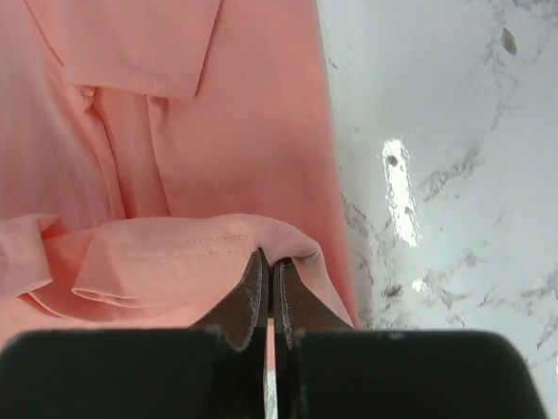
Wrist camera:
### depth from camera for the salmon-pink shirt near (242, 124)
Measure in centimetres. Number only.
21.7

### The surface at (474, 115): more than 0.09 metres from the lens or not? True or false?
true

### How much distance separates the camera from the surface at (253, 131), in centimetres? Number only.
21.7

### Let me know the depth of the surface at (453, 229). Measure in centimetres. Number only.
21.8

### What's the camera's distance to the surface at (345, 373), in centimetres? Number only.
3.2

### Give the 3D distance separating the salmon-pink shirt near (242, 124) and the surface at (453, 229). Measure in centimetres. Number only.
13.8

